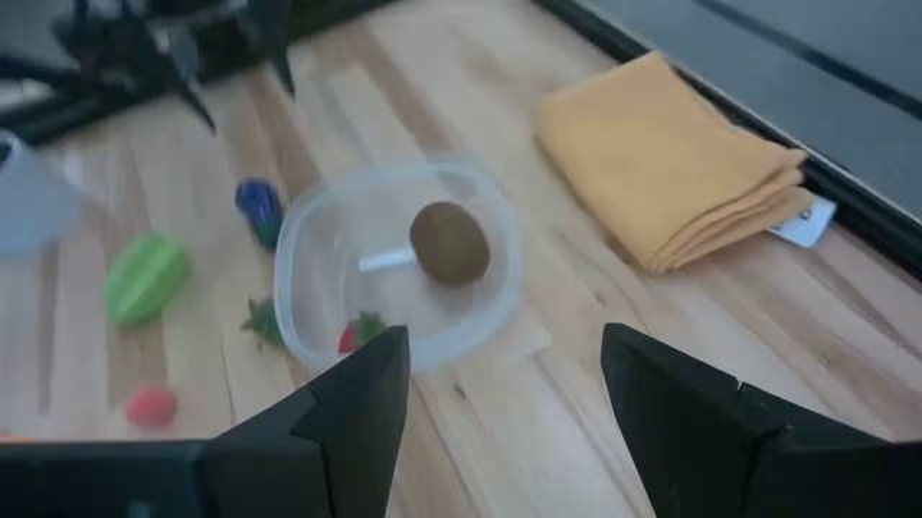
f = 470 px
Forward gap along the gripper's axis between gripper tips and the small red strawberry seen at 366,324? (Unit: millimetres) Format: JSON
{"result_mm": 198}
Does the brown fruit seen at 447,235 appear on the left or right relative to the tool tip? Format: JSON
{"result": "left"}
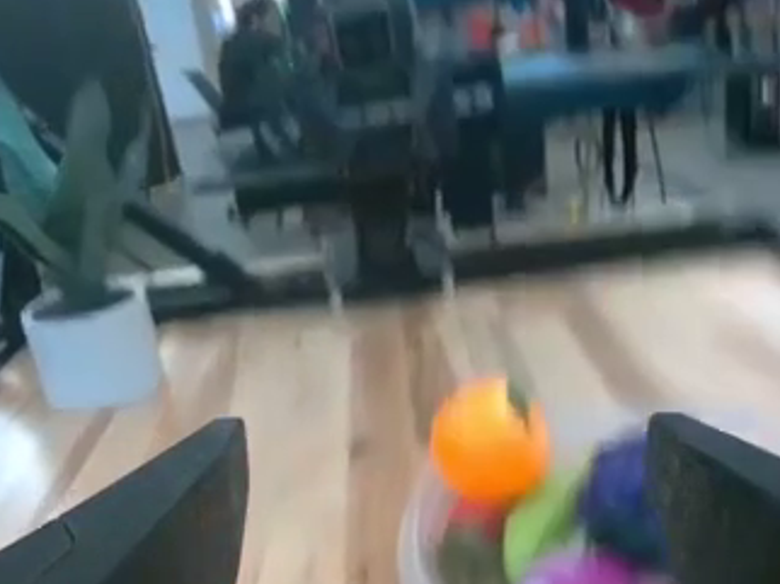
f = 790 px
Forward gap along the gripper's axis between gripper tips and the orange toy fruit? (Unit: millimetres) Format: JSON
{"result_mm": 210}
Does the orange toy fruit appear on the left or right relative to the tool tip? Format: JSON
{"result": "right"}
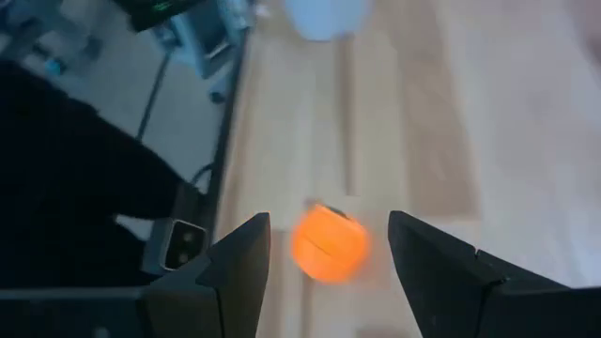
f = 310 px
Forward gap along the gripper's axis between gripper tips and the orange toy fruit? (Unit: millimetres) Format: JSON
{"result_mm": 75}
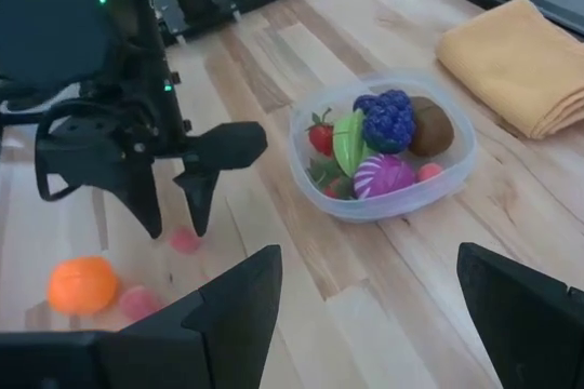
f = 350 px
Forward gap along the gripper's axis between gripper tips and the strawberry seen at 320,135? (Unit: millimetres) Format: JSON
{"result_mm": 270}
